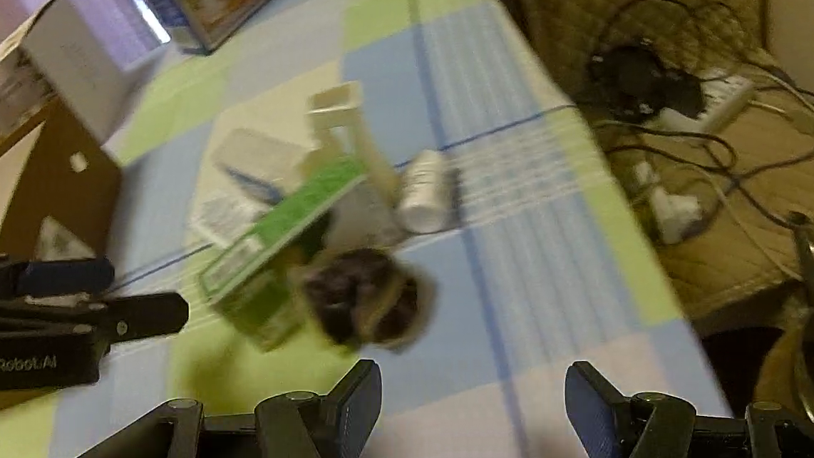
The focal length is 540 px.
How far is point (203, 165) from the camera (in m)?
0.445
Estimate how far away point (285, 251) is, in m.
0.281
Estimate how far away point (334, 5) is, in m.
0.547
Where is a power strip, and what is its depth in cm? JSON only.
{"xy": [725, 97], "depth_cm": 70.7}
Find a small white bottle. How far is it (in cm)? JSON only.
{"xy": [424, 210], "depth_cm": 31.0}
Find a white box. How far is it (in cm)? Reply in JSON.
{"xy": [52, 55], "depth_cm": 45.6}
